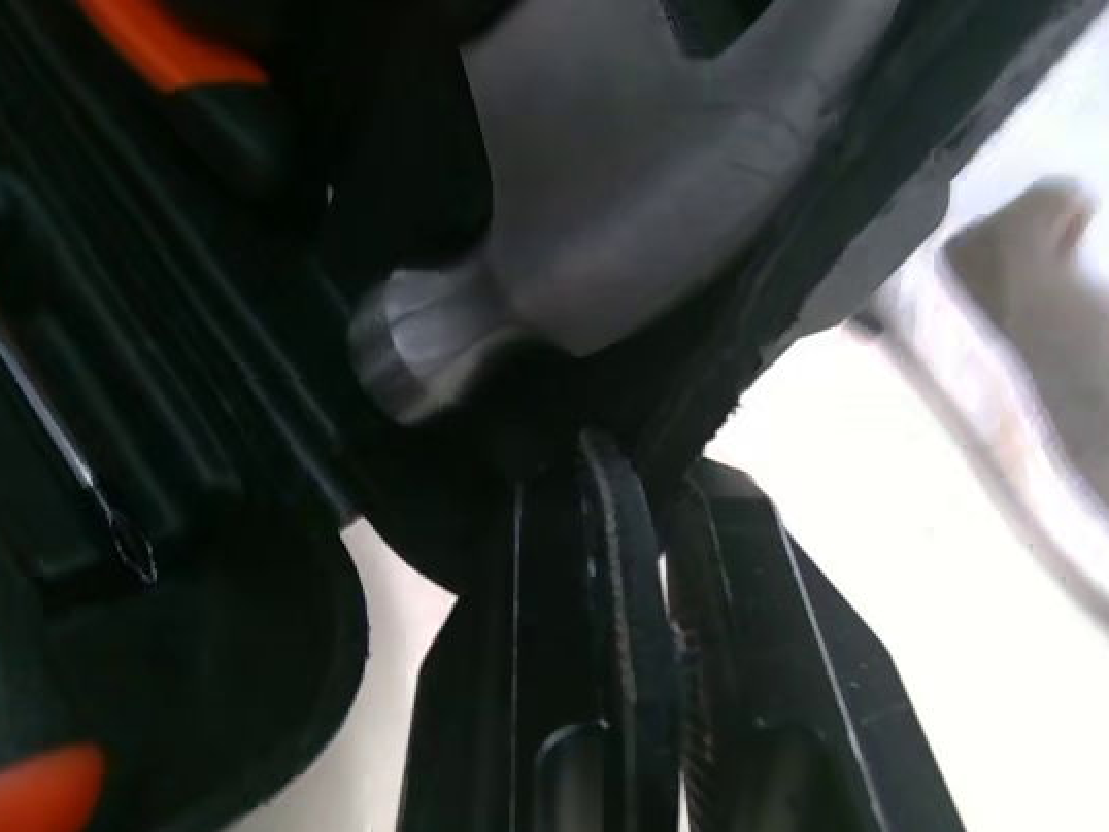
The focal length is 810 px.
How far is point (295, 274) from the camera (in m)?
0.120
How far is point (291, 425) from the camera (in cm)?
11.6
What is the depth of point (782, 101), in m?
0.064
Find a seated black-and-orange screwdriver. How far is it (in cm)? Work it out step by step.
Pixel: (211, 91)
Endpoints: (156, 100), (220, 41)
Size in the image = √((220 − 156)² + (100 − 41)²) = 87 px
Physical size ≈ 1.3 cm
Distance from the camera = focal length × physical size / size in the image = 810 × 1.3 / 87 = 12.1 cm
